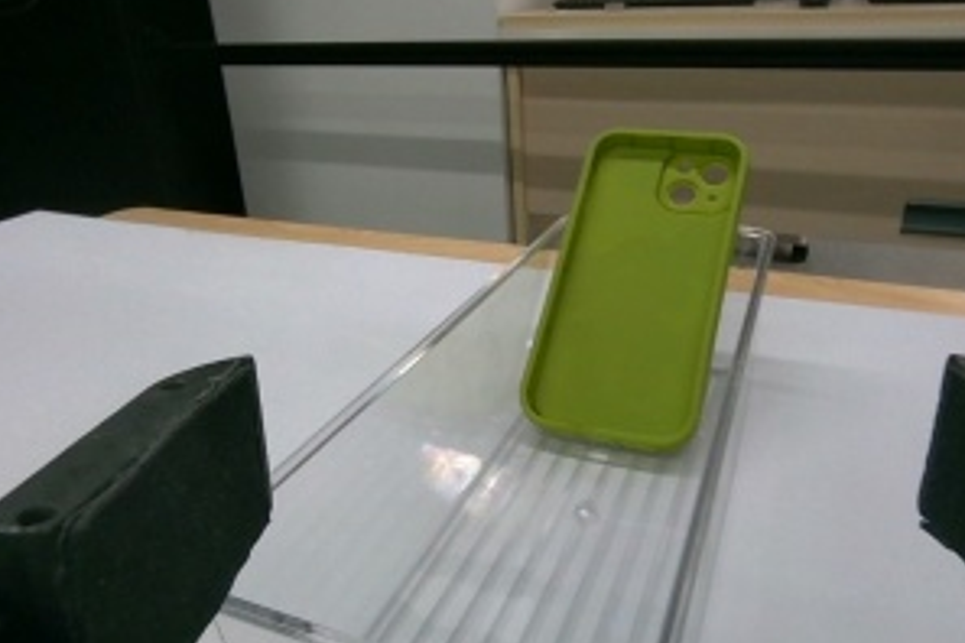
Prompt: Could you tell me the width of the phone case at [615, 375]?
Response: Approximately 74 millimetres.

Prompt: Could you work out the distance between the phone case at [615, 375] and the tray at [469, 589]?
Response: Approximately 112 millimetres.

